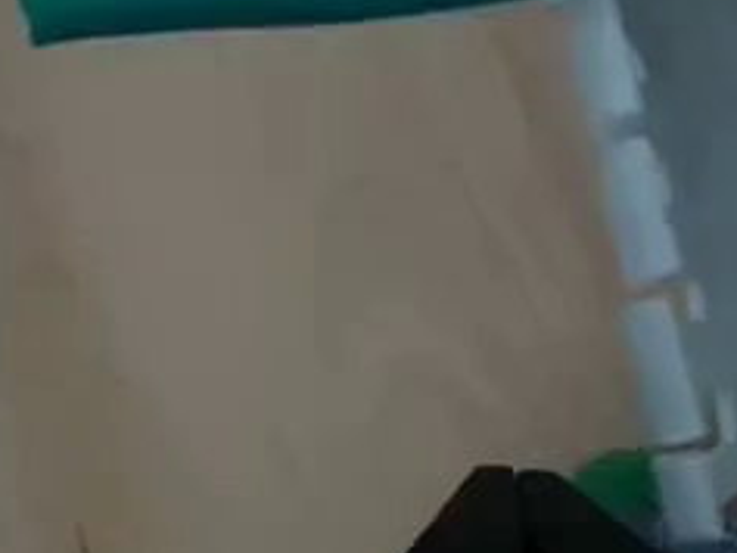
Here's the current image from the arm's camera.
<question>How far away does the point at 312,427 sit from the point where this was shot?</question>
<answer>I'd estimate 160 mm.</answer>
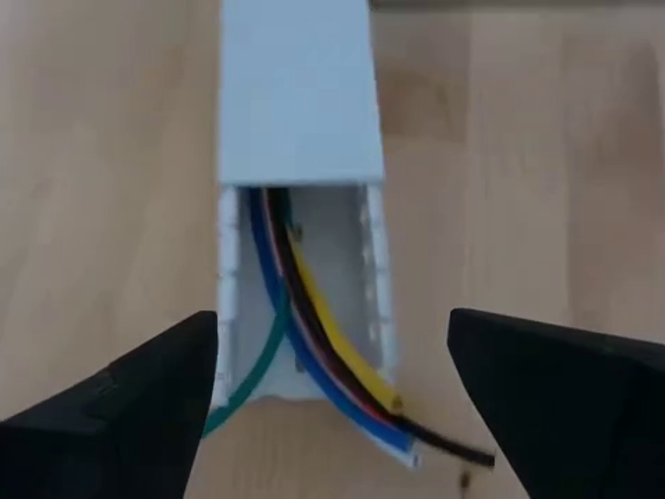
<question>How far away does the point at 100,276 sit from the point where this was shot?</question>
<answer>I'd estimate 168 mm.</answer>
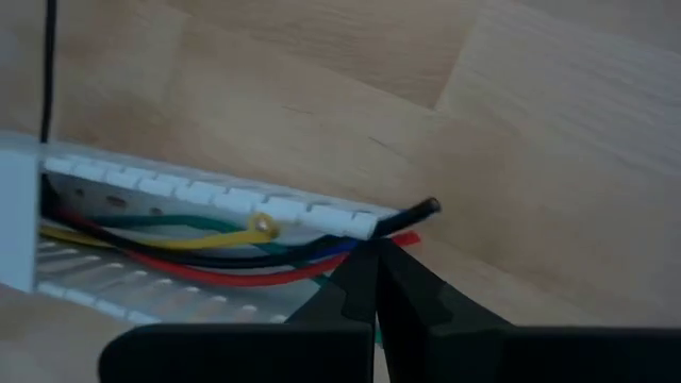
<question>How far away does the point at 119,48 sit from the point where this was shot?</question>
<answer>I'd estimate 179 mm.</answer>
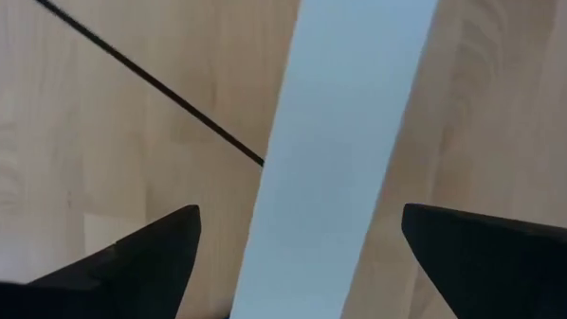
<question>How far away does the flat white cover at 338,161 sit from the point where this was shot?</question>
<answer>I'd estimate 112 mm.</answer>
